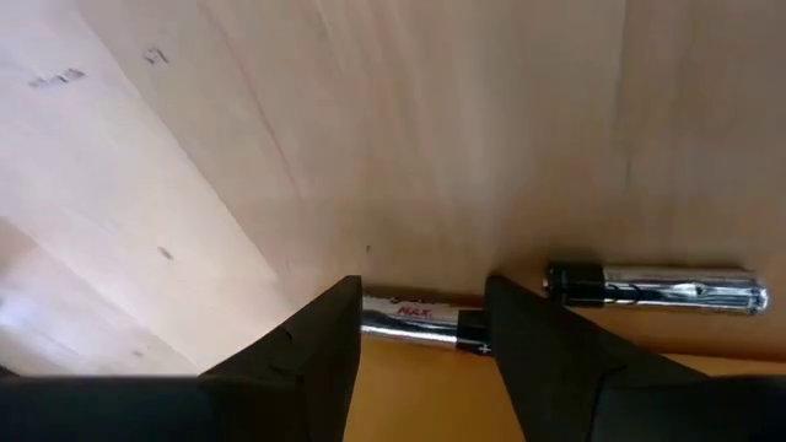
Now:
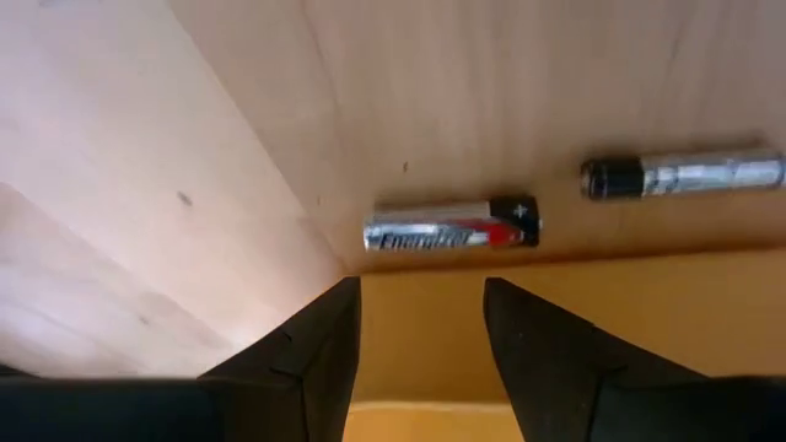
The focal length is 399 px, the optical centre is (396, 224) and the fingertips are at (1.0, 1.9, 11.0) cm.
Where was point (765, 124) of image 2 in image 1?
[740, 247]
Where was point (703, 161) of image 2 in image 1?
[671, 277]
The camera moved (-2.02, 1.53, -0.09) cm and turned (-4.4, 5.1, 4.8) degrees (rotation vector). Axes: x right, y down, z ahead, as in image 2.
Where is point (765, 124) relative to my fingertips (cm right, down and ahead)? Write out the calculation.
Match in image 1: (740, 247)
Lens distortion: small
With the camera's turn undone = (740, 247) rotated by (4.4, -5.1, -4.8) degrees = (682, 190)
Shift in x = 682 - 765 = -83 px
Pixels from centre = 682 - 396 = 286 px
Depth = (focal length * move right - pixels from centre * move ahead) / shift = (399 * (-2.02) - 286 * (-0.09)) / (-83) = (-805.98 - (-25.74)) / (-83) = -780.24 / (-83) = 9.4 cm
Right of the camera = (x - centre x) * depth / focal length = (765 - 396) * 9.4 / 399 = 8.7 cm
Down from the camera = (y - centre y) * depth / focal length = (124 - 224) * 9.4 / 399 = -2.4 cm
From the fingertips = (right, down, depth) - fingertips = (8.7, -2.4, 9.4) - (1.0, 1.9, 11.0) = (7.7, -4.3, -1.6) cm
Is that point where the fingertips would close? no
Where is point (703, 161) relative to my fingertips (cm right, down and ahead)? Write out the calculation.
Match in image 1: (671, 277)
Lens distortion: small
With the camera's turn undone = (671, 277) rotated by (4.4, -5.1, -4.8) degrees = (622, 224)
Shift in x = 622 - 703 = -81 px
Pixels from centre = 622 - 396 = 226 px
Depth = (focal length * move right - pixels from centre * move ahead) / shift = (399 * (-2.02) - 226 * (-0.09)) / (-81) = (-805.98 - (-20.34)) / (-81) = -785.64 / (-81) = 9.7 cm
Right of the camera ≈ 7.6 cm
Down from the camera ≈ -1.6 cm
From the fingertips = (right, down, depth) - fingertips = (7.6, -1.6, 9.7) - (1.0, 1.9, 11.0) = (6.6, -3.5, -1.3) cm
Is that point where the fingertips would close? no
